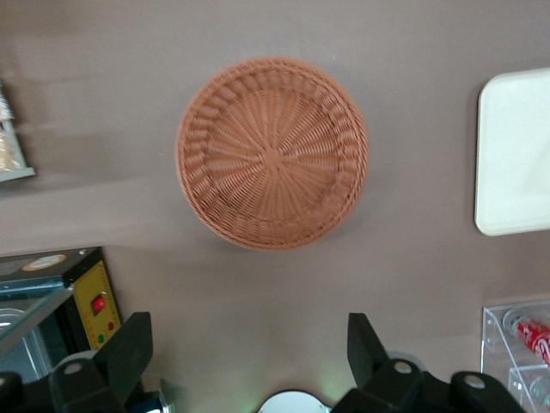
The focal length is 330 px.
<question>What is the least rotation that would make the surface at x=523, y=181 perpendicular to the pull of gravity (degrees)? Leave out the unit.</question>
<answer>0</answer>
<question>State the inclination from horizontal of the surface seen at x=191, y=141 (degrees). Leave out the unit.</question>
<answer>61</answer>
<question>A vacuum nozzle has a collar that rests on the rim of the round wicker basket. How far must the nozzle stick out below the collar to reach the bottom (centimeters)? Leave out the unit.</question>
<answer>4.7</answer>
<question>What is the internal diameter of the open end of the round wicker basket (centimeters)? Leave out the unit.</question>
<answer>27.5</answer>
